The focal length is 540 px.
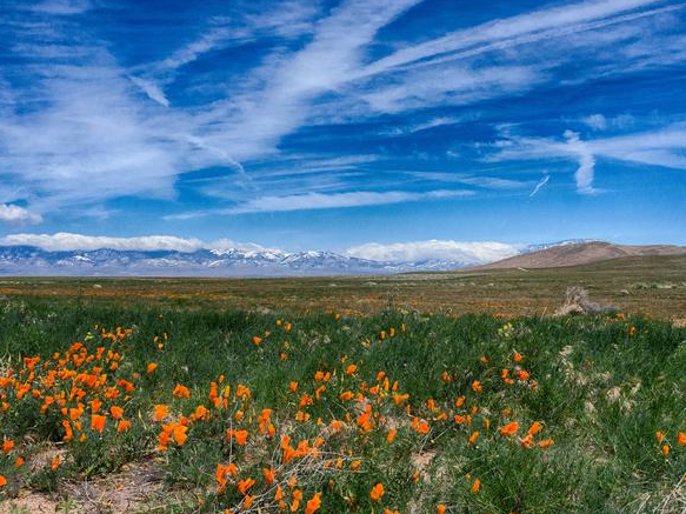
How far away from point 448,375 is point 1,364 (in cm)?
561

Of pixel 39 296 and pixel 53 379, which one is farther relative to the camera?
pixel 39 296

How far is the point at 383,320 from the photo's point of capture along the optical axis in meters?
9.53

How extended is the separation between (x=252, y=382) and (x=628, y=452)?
12.8ft

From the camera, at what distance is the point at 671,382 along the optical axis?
5950mm

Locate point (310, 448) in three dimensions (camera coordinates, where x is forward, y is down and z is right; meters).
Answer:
(4.12, 1.47, -0.24)

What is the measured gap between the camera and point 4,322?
984 cm

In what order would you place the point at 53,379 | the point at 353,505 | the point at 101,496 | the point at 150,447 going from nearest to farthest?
the point at 353,505
the point at 101,496
the point at 150,447
the point at 53,379

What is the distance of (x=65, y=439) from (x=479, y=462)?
345 cm

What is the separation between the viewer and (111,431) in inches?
198

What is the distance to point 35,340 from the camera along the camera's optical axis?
26.6 ft

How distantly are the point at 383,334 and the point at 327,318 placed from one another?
263cm

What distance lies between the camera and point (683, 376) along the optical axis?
19.8 ft

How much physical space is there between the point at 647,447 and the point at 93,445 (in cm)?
466

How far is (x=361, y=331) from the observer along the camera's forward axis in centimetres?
902

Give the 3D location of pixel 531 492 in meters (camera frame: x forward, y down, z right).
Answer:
(3.65, 1.65, 1.32)

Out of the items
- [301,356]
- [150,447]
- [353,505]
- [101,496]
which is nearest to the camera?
[353,505]

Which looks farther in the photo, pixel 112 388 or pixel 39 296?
pixel 39 296

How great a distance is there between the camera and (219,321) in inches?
402

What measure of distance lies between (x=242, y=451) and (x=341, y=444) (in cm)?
82

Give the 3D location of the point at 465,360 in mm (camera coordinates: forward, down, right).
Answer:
(6644, 1306, 1542)

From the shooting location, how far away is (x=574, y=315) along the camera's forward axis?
38.9 feet

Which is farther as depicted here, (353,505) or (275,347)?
(275,347)
